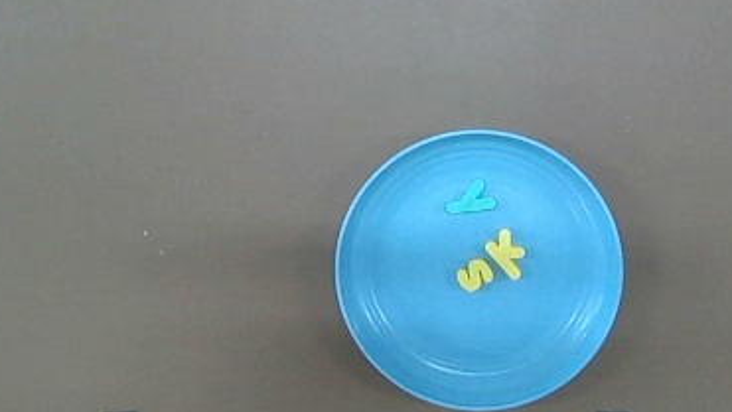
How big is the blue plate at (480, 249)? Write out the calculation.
Physical size ~ 19.6 cm
Edge pixels: (336, 271), (622, 271)
Size in the image = 622 - 336 = 286 px
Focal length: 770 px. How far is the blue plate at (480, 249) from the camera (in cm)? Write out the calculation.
Distance = focal length * physical size / size in the image = 770 * 19.6 / 286 = 52.8 cm
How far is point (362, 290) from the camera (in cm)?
53.9
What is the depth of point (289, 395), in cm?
56.2
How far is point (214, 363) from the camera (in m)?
0.56
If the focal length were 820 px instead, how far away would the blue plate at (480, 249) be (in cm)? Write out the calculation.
Distance = focal length * physical size / size in the image = 820 * 19.6 / 286 = 56.2 cm
